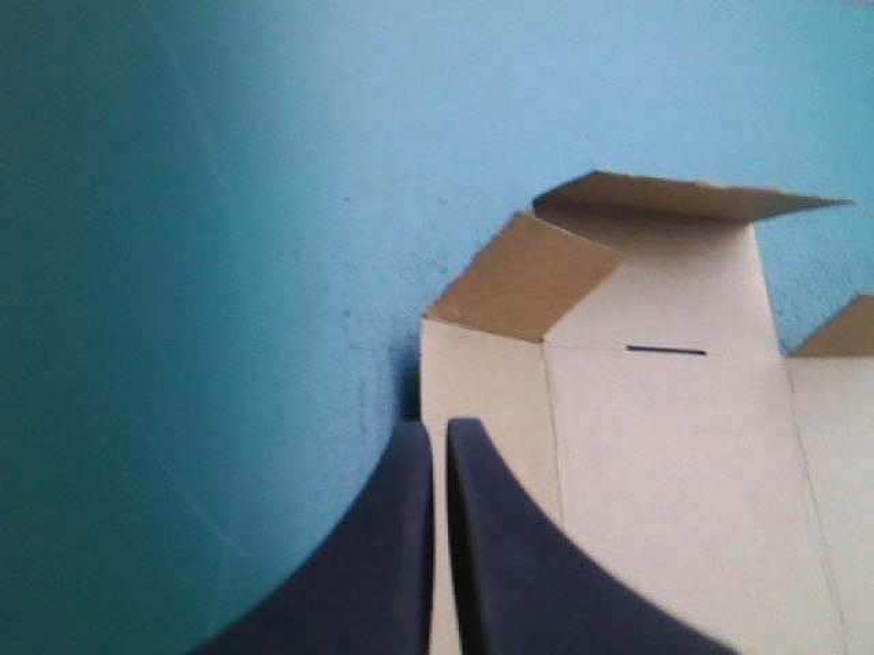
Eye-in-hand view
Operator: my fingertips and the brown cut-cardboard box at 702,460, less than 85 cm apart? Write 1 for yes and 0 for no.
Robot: 1
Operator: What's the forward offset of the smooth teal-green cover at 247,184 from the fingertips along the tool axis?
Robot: 34 cm.
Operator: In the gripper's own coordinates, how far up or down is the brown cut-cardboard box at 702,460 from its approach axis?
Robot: Down: 18 cm.
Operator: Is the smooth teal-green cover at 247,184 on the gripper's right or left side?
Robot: Left.
